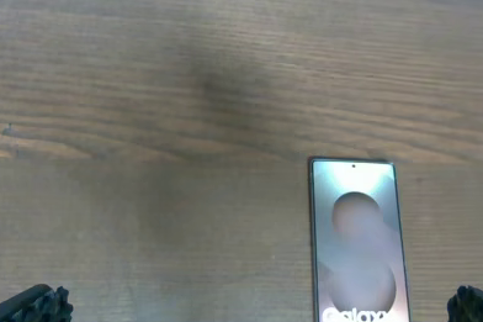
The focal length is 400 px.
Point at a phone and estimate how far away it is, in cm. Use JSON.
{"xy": [362, 315], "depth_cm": 31.4}
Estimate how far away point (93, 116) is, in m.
0.340
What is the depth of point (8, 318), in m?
0.077
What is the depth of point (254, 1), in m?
0.405
